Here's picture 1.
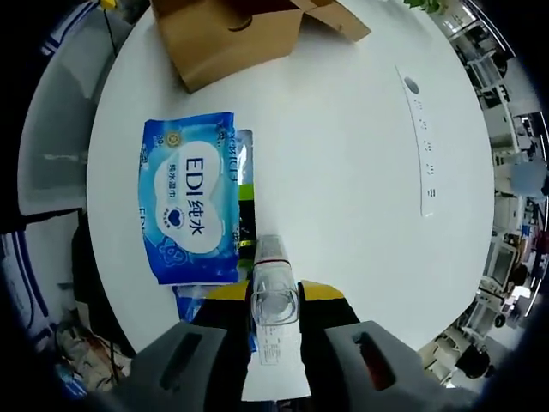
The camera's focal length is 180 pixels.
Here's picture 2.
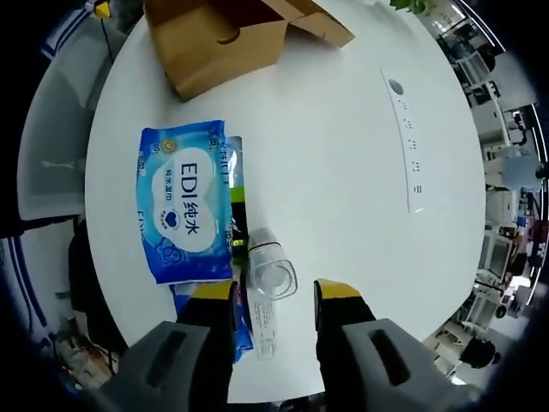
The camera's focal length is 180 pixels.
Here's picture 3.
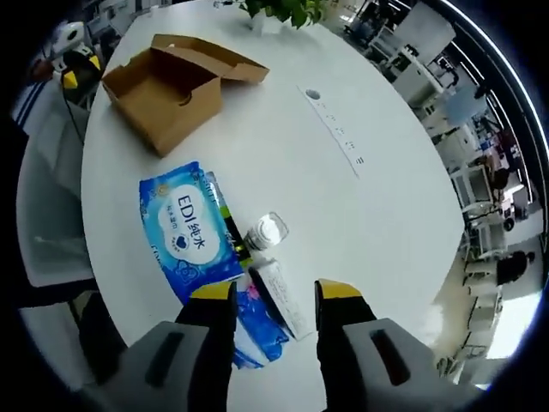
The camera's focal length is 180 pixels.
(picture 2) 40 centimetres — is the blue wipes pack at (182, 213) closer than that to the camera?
yep
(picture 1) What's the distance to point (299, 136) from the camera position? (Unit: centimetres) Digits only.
20.7
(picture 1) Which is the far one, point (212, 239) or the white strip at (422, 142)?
white strip at (422, 142)
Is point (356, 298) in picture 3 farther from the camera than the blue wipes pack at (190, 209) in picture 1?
nope
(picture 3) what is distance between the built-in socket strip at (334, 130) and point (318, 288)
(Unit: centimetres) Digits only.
38.2
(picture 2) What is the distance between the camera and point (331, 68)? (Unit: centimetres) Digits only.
23.2
